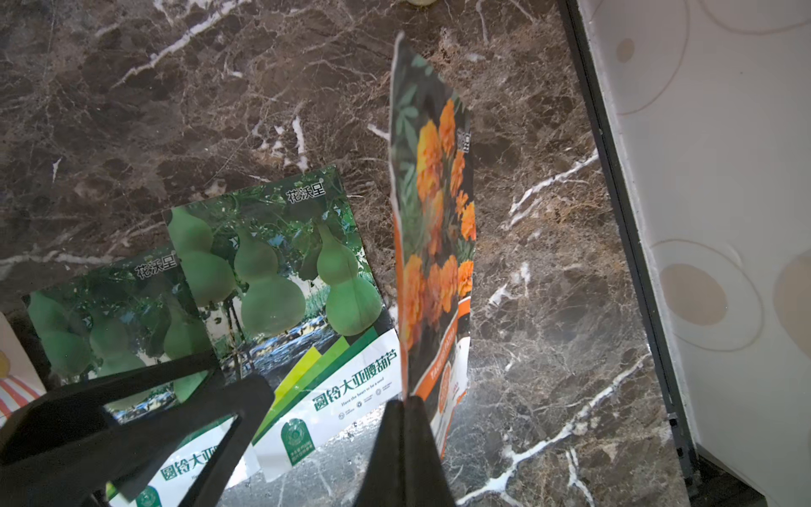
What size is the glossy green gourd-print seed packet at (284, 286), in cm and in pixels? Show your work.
Actual size ≈ 18.9 cm
Edges: (247, 188), (340, 430)
Size in pixels = √((340 - 247)² + (430 - 188)²) = 259 px
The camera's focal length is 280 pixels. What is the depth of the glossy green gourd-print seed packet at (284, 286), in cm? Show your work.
Depth = focal length · actual size / size in pixels = 280 · 18.9 / 259 = 20.4 cm
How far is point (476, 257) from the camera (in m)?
0.23
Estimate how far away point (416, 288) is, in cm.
8.8
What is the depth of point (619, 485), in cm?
24.9
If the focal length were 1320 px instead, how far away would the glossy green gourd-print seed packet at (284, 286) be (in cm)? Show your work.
Depth = focal length · actual size / size in pixels = 1320 · 18.9 / 259 = 96.3 cm
